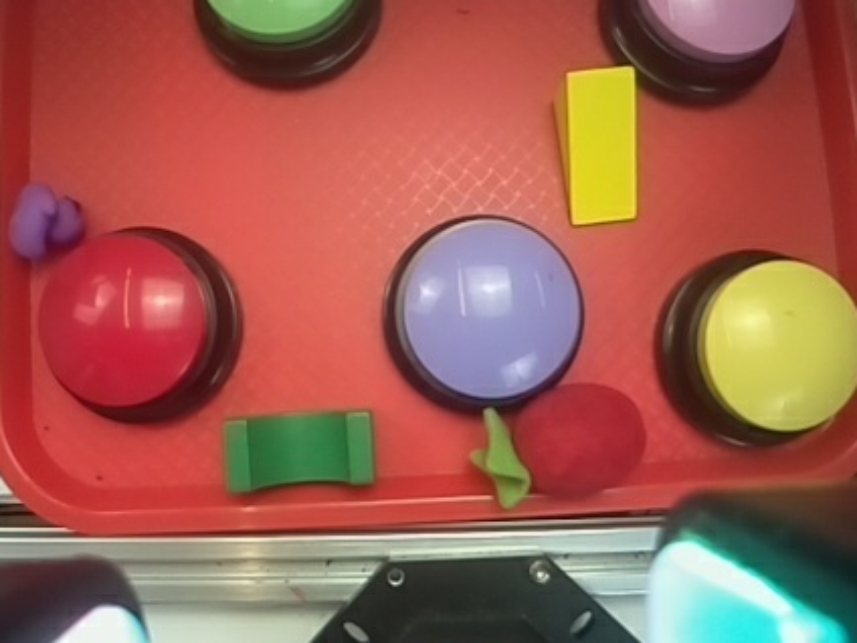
Which way must the red tray at x=403, y=150 move to reach the yellow wedge at x=601, y=142, left or right?
Right
When the red tray at x=403, y=150 is moved to the yellow button at x=779, y=346, does it go right or left in the photo?
Right
Quick check: is the yellow wedge at x=601, y=142 too wide for fingers that open to 7.8 cm? Return a boolean.
False
The yellow button at x=779, y=346 stays where it is. Does the yellow wedge at x=601, y=142 need to move up or down in the image to get there?
Down
Determine whether the yellow button at x=779, y=346 is down or up from the red tray at x=403, y=150 in the image.
Down
